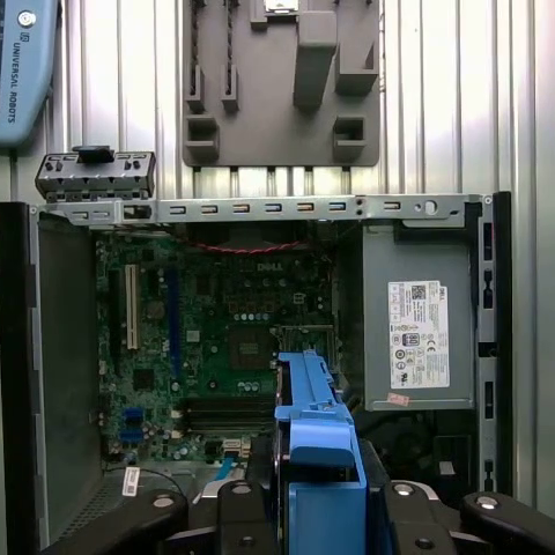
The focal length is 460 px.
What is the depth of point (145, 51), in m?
0.483
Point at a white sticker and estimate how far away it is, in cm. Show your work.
Location: (417, 303)
Endpoints: (417, 282), (420, 387)
Apparent size = √((420 − 417)² + (387 − 282)²) = 105 px
Actual size ≈ 7.6 cm
Depth = focal length × actual size ÷ apparent size = 460 × 7.6 ÷ 105 = 33.3 cm
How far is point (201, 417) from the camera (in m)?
0.469
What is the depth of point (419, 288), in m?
0.329
